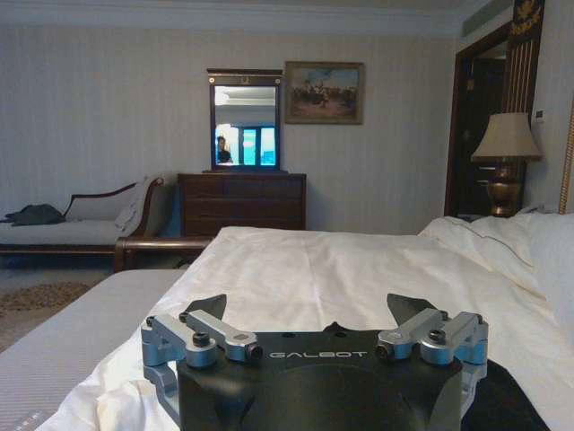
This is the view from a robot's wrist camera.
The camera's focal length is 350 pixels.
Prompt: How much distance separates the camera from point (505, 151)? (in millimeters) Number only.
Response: 2336

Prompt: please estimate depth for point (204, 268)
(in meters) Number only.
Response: 1.16

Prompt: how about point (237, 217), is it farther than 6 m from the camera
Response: no

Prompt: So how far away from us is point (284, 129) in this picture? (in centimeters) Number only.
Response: 360

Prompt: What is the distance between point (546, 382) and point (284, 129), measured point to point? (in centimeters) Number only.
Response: 329

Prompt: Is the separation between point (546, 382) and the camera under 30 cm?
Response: no

